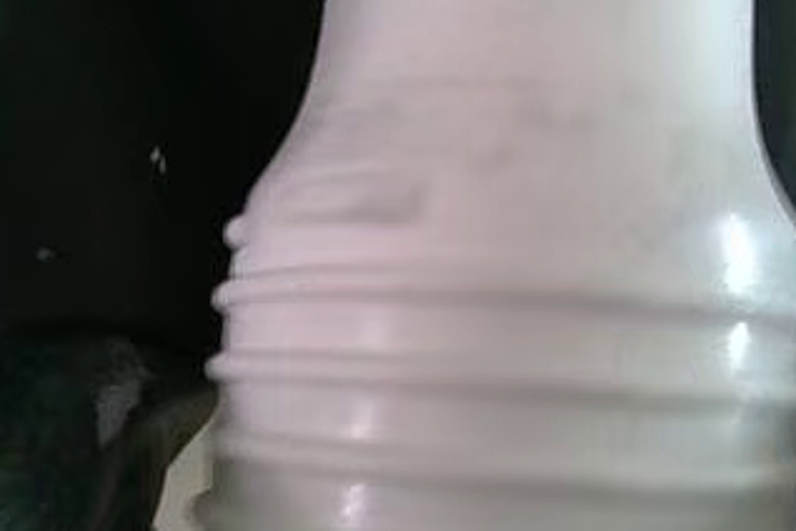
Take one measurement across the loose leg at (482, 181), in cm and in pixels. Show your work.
Physical span ~ 4.1 cm
Edge pixels: (268, 171), (783, 196)
Span in the image = sqrt((783 - 268)**2 + (196 - 171)**2) = 516 px
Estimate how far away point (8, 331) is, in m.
0.08
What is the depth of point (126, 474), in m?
0.07
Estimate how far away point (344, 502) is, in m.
0.06
